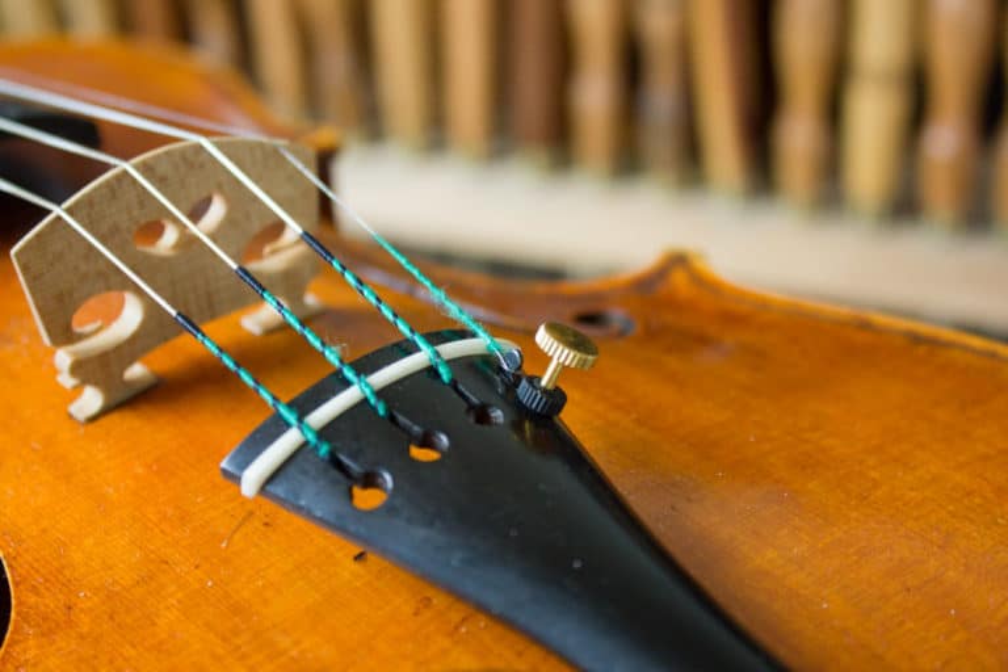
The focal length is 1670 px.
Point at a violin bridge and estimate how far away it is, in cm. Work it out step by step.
Position in the image: (163, 261)
Edges: (42, 335), (313, 164)
Span in pixels = √((313 - 42)² + (335 - 164)²) = 320 px
True span ≈ 4.3 cm
Distance from the camera = focal length · true span / span in pixels = 1670 · 4.3 / 320 = 22.4 cm
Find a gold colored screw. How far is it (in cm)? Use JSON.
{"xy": [563, 351], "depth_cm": 19.6}
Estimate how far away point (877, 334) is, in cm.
25.3
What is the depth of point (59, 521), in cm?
20.6
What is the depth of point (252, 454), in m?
0.190
